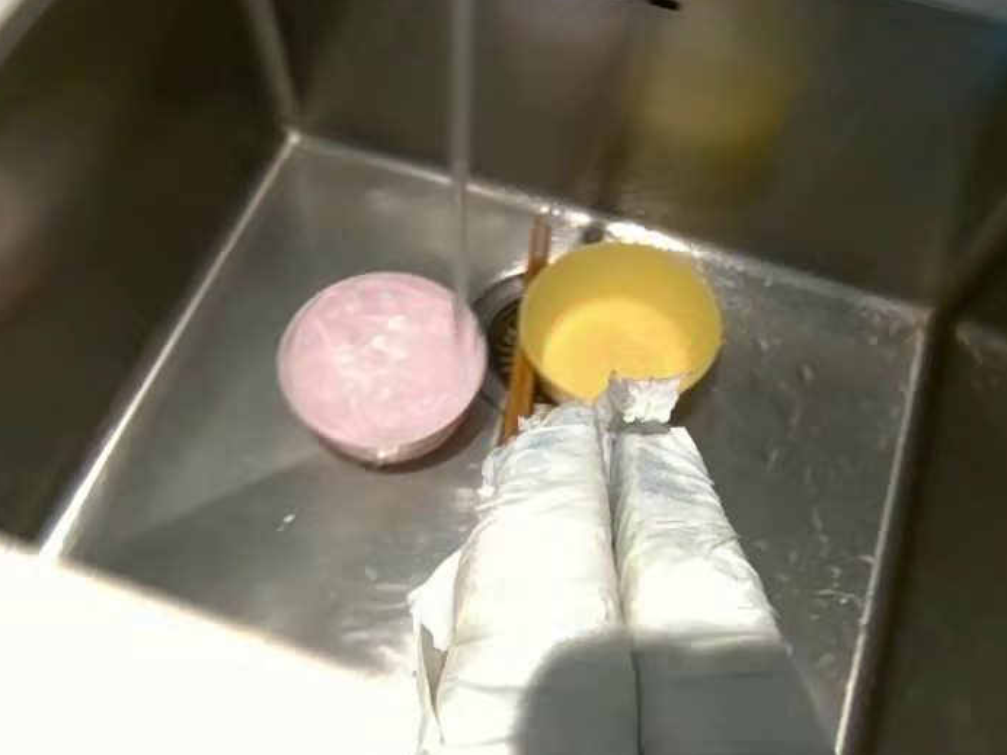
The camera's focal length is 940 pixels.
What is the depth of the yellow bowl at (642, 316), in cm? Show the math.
Real span ~ 12.6 cm
Edge pixels: (520, 329), (718, 308)
Apparent span = sqrt((718 - 520)**2 + (329 - 308)**2) = 199 px
Distance from the camera = focal length * real span / apparent span = 940 * 12.6 / 199 = 59.5 cm
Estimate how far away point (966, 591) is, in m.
0.447
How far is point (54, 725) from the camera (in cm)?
30.0
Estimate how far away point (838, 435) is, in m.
0.603
